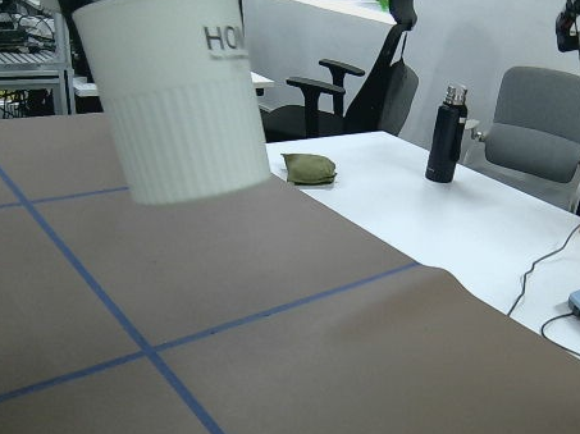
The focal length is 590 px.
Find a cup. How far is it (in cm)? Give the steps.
Pixel: (165, 51)
Endpoints: (103, 107), (250, 79)
Apparent size = sqrt((250 - 103)^2 + (107 - 79)^2) = 150 px
Actual size: about 8.4 cm
Distance from the camera = focal length * actual size / apparent size = 590 * 8.4 / 150 = 33.0 cm
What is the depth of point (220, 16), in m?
0.327
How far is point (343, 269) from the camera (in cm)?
79.9
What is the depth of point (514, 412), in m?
0.591
